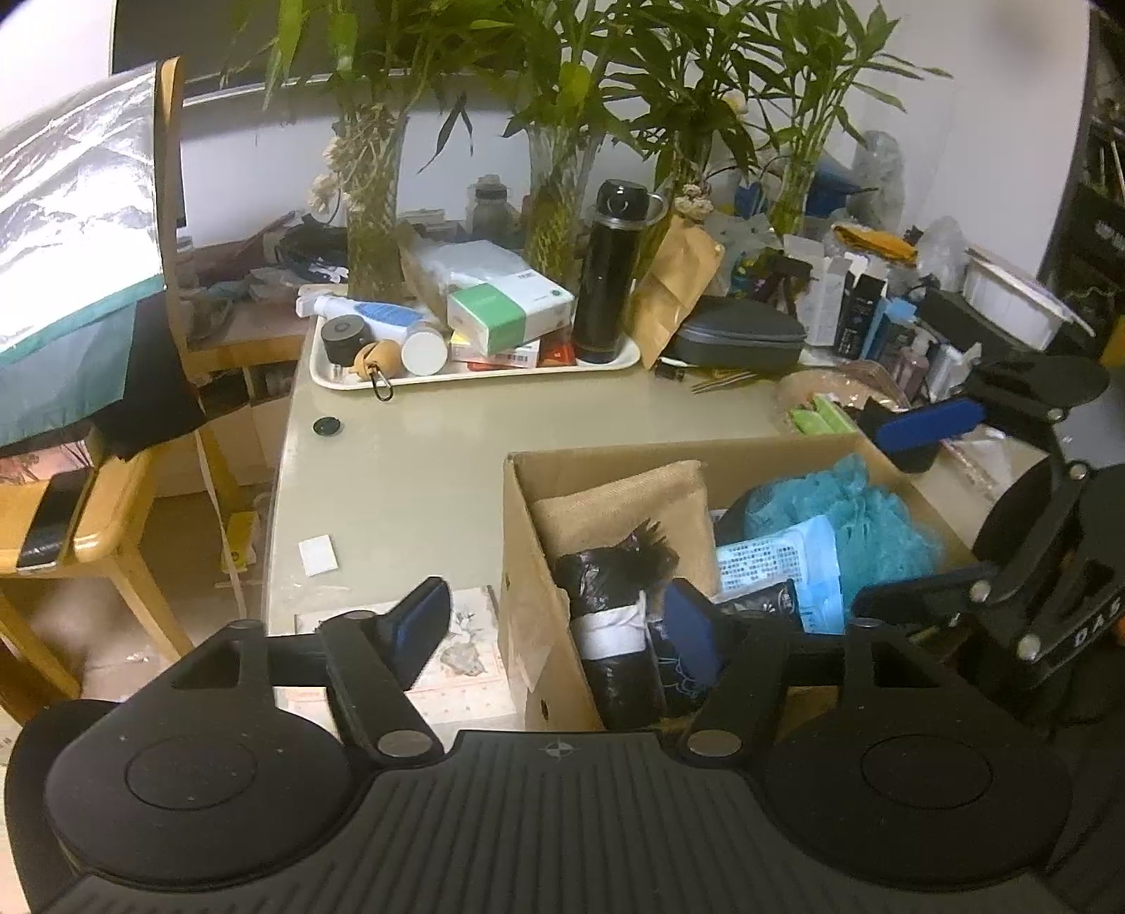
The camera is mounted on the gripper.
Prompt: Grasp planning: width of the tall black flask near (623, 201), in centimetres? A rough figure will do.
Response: It's about 6 centimetres across.

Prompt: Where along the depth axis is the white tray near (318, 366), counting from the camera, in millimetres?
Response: Around 576 millimetres.

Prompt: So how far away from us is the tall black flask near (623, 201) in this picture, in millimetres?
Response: It's roughly 538 millimetres from the lens.

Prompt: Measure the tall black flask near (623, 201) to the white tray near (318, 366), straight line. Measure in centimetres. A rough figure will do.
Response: 41 centimetres or so.

